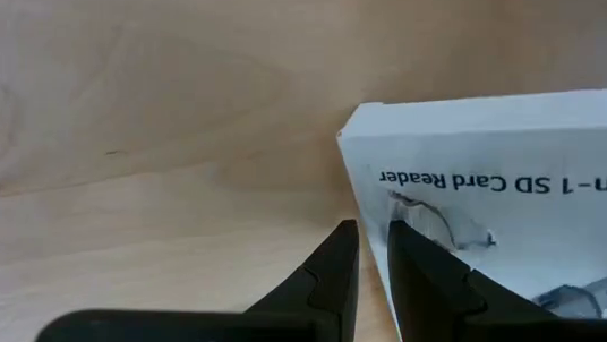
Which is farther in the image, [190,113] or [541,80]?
[541,80]

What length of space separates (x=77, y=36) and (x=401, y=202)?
7.7 cm

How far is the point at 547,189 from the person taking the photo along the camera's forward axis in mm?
79

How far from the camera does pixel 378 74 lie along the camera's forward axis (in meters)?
0.085

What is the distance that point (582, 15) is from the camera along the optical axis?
9.6cm

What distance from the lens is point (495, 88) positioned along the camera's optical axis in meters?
0.096

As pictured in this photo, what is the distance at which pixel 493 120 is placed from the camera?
0.077 metres

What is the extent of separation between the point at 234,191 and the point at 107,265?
0.032m

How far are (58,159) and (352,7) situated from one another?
6.6 centimetres

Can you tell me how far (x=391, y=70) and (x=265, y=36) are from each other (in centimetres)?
3.0

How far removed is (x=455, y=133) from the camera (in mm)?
78

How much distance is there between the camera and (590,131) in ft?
0.231

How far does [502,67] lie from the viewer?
0.094m

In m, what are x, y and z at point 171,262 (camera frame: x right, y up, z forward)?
(-0.031, -0.021, 0.087)

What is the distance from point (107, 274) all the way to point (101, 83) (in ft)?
0.138

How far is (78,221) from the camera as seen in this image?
0.078 metres

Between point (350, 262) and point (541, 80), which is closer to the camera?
point (350, 262)

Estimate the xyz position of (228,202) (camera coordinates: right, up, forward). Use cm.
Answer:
(-1.7, -0.7, 8.6)

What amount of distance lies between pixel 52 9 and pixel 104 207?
0.038m

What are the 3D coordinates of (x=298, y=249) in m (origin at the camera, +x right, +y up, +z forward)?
(-0.001, -0.021, 0.096)
